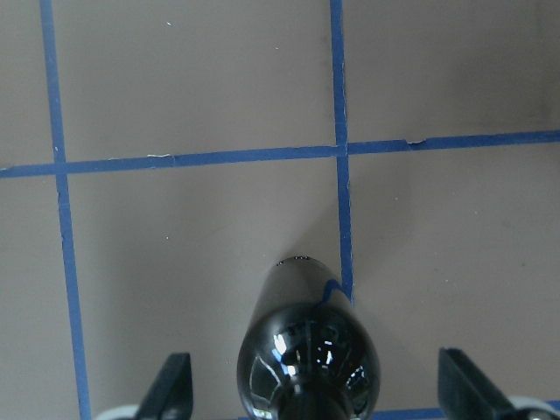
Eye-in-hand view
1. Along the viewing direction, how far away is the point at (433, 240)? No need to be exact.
35 cm.
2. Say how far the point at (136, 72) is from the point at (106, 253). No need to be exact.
16 cm.
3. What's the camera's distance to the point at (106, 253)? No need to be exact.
35 cm.
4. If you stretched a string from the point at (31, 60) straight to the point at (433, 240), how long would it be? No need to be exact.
37 cm.
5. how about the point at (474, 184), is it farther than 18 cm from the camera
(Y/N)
Y.
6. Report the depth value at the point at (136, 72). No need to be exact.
34 cm.
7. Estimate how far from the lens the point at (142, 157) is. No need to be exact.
34 cm.
